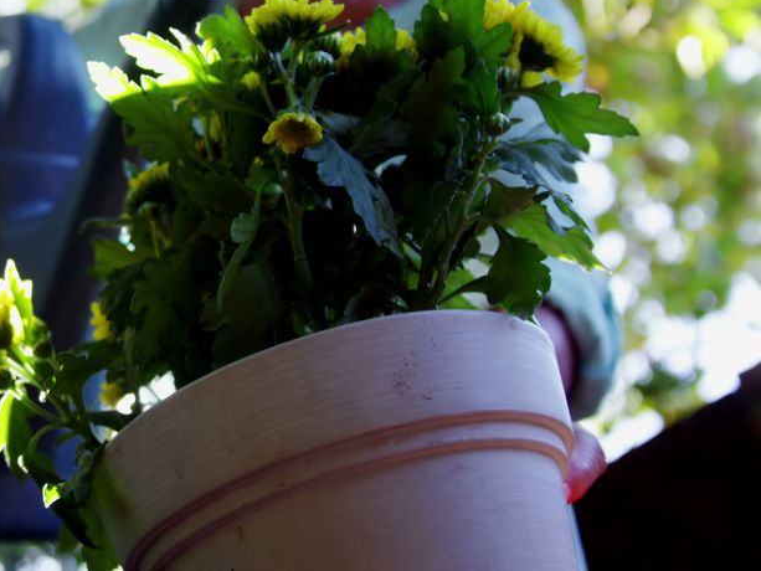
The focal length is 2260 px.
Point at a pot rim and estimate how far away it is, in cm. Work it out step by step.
Location: (323, 333)
Opposite edges: (106, 446), (536, 324)
Span in pixels = √((536 − 106)² + (446 − 324)²) = 447 px
Physical span ≈ 18.8 cm
Distance from the camera = focal length × physical span / span in pixels = 2260 × 18.8 / 447 = 95.1 cm
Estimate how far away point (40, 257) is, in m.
1.31
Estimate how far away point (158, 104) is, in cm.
104.4
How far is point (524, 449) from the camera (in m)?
0.96
